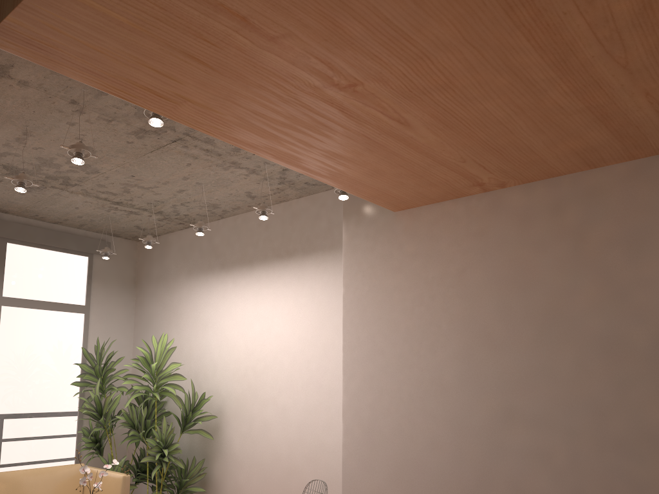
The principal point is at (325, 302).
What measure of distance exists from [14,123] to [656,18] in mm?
3894

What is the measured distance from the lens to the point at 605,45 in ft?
6.45

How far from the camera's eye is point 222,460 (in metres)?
5.86

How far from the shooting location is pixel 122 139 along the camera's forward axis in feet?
13.8

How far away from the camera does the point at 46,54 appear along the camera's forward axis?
2048 mm

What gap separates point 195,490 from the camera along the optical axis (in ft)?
18.7

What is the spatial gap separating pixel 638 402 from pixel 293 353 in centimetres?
315

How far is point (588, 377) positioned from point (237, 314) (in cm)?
377

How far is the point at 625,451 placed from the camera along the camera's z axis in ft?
9.35

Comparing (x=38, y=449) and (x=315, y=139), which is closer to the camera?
(x=315, y=139)

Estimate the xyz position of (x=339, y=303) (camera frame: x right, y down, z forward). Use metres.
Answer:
(0.13, 0.02, 5.08)

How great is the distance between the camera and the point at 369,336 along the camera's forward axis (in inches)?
156

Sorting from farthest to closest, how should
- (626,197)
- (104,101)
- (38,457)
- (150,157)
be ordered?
(38,457) > (150,157) > (104,101) > (626,197)

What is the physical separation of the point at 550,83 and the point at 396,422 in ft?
7.45

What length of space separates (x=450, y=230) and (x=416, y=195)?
12.5 inches

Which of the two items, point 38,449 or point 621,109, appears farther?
point 38,449

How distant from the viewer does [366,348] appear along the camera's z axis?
3953mm

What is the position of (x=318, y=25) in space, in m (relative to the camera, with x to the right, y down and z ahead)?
(-0.02, -0.91, 1.87)

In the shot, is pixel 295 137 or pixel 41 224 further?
pixel 41 224

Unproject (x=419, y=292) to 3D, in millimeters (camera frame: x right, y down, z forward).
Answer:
(616, -64, 3728)

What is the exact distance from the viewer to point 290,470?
17.2ft

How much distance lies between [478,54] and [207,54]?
97 cm

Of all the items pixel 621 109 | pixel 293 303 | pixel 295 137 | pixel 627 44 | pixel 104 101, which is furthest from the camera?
pixel 293 303
